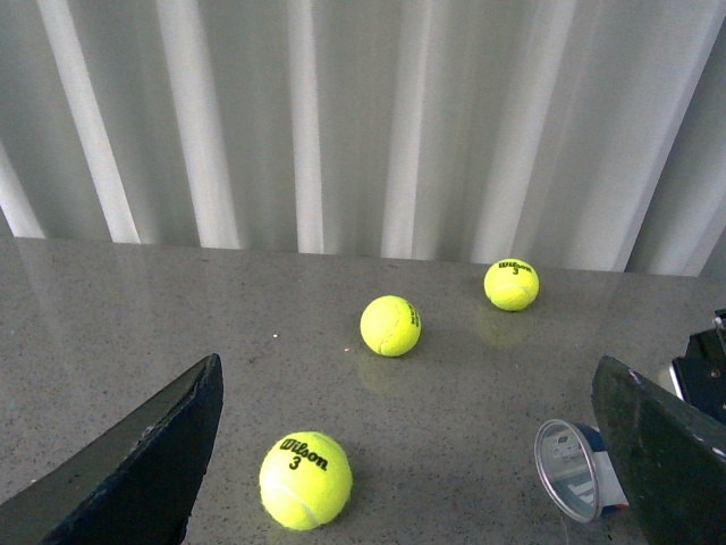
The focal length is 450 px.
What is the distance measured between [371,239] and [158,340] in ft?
1.13

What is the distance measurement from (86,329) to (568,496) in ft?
1.71

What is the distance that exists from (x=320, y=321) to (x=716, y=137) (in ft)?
1.90

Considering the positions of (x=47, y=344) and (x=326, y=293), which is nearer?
(x=47, y=344)

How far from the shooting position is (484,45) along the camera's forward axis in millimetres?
556

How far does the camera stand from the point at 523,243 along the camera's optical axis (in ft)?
2.29

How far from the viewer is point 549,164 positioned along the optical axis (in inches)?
24.73

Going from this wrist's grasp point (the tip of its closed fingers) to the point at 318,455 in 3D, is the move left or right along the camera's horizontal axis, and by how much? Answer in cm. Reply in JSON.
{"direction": "left", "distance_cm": 4.1}

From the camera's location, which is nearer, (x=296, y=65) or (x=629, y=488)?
(x=629, y=488)

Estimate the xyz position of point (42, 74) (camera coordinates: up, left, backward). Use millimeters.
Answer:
(270, 422, -591)

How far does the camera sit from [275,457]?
326 mm

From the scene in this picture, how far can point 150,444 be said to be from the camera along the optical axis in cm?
7.1

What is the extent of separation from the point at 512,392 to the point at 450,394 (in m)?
0.07

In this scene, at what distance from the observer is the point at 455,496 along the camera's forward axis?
0.37 metres

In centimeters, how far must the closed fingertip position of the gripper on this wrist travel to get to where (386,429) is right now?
34.5

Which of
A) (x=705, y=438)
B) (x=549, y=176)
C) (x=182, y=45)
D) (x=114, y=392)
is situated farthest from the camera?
(x=549, y=176)

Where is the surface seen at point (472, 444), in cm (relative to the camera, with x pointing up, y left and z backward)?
(-15.2, -10.1, -41.6)

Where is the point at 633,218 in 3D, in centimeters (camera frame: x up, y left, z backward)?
(8.9, -39.7, -65.8)

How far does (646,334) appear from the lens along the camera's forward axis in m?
0.58

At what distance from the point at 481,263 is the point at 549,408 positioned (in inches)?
11.93

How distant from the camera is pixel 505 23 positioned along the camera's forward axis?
54.1 cm

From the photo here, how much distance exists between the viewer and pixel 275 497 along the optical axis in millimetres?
312

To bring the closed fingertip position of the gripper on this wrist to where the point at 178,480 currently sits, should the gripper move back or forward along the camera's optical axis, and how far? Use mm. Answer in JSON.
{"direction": "back", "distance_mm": 21}

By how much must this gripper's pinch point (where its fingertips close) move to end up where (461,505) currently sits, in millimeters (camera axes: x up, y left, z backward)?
(-161, -71, -261)

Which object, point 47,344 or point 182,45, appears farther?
point 182,45

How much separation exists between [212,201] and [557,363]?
1.681 feet

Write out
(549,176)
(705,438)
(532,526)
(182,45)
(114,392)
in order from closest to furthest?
(705,438) → (532,526) → (114,392) → (182,45) → (549,176)
